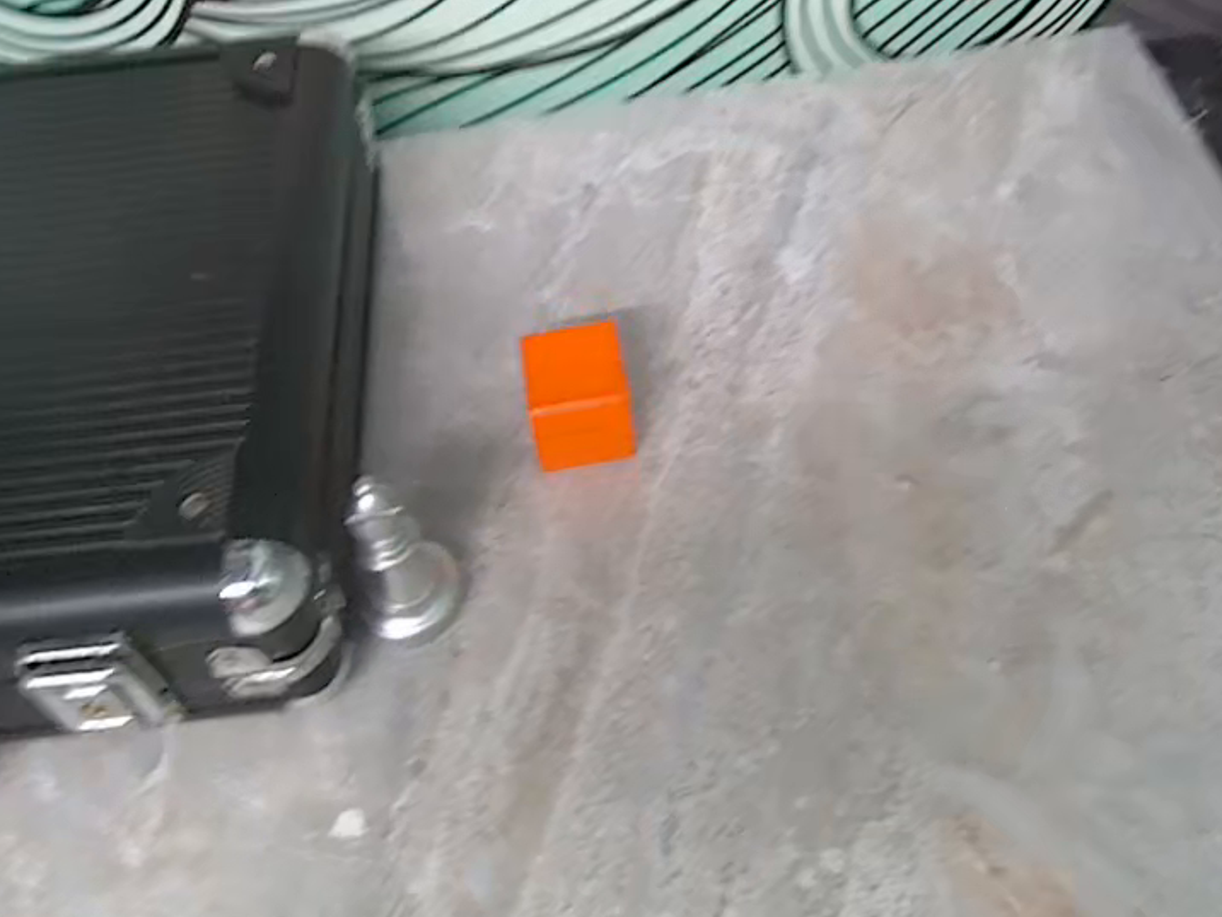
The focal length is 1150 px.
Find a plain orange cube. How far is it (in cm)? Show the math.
Location: (581, 395)
Endpoints: (565, 326), (592, 467)
Apparent span = sqrt((592 - 565)^2 + (467 - 326)^2) = 144 px
Physical span ≈ 4.1 cm
Depth = focal length * physical span / apparent span = 1150 * 4.1 / 144 = 32.7 cm
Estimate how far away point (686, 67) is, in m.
0.464
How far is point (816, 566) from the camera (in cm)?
34.0
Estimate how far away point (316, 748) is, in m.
0.309
